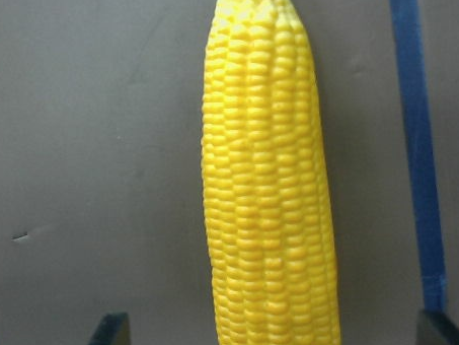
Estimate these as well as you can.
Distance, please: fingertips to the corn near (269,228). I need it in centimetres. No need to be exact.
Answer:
3
